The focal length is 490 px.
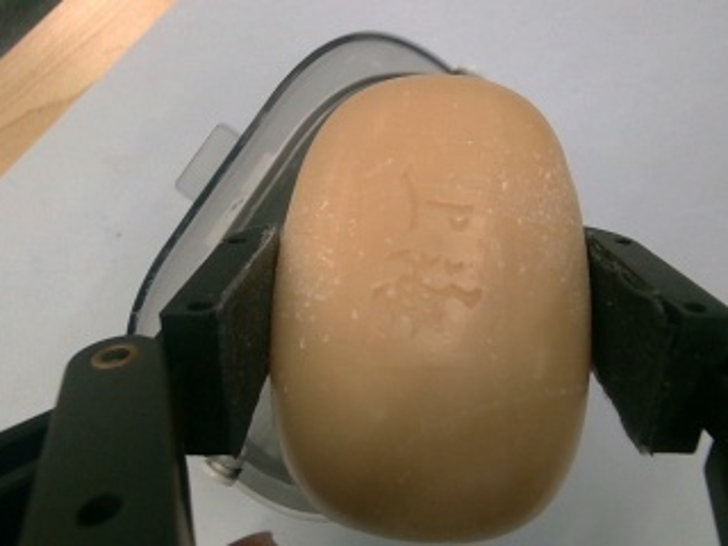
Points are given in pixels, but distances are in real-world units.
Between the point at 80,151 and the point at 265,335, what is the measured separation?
15.4 centimetres

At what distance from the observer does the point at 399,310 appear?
0.265 feet

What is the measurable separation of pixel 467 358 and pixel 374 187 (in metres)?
0.034

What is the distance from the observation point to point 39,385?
18.5 centimetres

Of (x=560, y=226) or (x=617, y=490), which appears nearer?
(x=560, y=226)

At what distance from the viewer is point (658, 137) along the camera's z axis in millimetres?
177

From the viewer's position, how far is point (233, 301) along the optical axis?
7.9cm

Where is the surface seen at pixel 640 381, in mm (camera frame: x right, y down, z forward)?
(46, 18, 79)

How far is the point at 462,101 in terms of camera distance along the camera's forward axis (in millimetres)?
97

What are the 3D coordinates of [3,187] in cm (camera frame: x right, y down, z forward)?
(-14.2, -3.4, 20.1)

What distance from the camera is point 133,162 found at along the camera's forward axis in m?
0.197

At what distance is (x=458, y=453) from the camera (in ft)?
0.256

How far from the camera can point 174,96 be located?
7.88 inches

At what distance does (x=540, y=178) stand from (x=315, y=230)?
0.043m

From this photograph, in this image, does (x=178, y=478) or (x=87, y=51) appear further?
(x=87, y=51)

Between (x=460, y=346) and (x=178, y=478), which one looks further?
(x=460, y=346)

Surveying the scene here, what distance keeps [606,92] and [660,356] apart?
0.145 m

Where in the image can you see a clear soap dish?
(210, 205)
